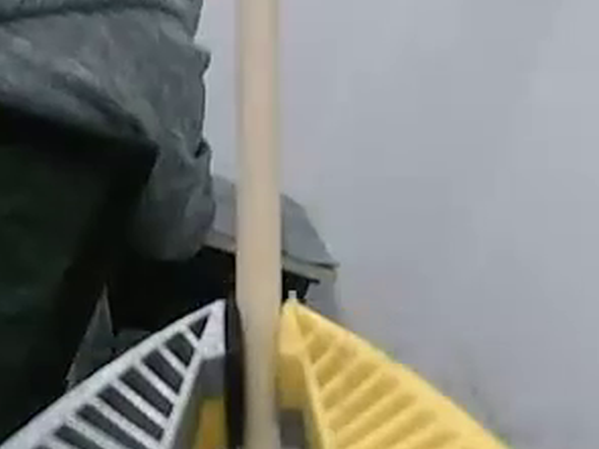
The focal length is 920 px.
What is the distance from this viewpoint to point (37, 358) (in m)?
0.777

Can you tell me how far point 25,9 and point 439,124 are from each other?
110.2 cm

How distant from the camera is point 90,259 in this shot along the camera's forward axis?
29.97 inches

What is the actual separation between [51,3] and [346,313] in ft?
3.825

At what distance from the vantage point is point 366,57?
199.4cm

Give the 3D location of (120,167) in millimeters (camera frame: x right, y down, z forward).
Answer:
(-143, -46, 739)

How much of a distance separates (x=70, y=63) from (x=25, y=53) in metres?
0.035

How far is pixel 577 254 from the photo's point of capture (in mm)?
1331

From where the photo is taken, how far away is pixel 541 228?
1.414 meters

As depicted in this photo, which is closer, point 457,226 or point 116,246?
point 116,246

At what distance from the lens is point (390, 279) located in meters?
1.734

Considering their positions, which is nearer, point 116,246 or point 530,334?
point 116,246

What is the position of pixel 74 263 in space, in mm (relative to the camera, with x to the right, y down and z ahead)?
(-184, 31, 759)

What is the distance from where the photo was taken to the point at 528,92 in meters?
1.532

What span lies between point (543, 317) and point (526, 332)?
0.126 ft

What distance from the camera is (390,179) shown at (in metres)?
1.807

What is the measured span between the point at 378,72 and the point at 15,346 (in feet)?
4.305

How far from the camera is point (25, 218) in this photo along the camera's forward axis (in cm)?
73.3

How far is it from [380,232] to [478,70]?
1.190 ft

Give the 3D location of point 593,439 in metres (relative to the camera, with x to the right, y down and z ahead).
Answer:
(0.377, 0.274, 1.210)
